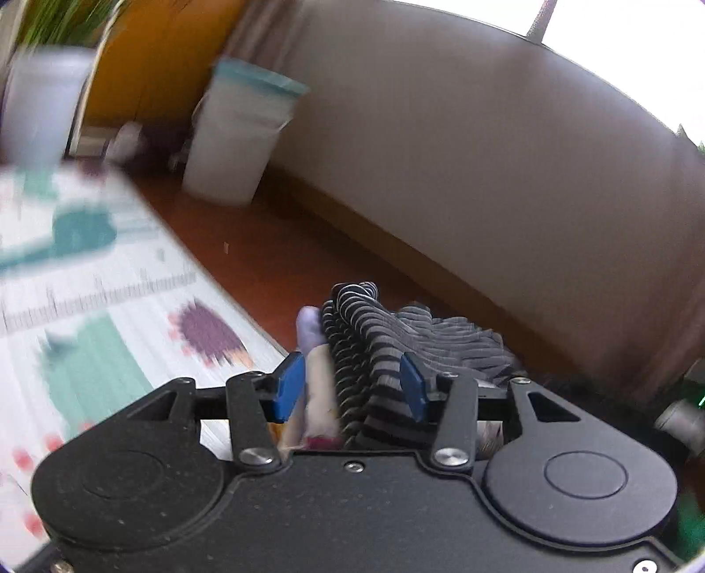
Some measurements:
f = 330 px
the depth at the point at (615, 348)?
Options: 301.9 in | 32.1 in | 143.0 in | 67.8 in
32.1 in
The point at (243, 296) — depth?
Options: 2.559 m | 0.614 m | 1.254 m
0.614 m
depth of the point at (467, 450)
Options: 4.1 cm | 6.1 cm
6.1 cm
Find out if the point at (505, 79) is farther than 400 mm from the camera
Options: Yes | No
Yes
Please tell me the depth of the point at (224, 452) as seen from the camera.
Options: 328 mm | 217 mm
328 mm
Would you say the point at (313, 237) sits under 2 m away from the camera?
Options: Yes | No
Yes
